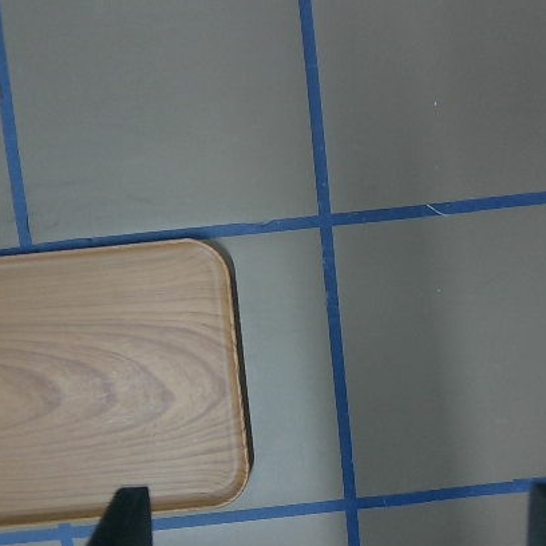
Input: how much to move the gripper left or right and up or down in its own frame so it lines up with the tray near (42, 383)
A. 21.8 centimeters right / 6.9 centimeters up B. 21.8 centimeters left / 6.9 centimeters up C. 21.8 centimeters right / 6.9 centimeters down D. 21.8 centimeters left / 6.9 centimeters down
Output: D
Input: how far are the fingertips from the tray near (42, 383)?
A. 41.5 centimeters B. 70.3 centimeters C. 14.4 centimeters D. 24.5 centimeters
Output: A
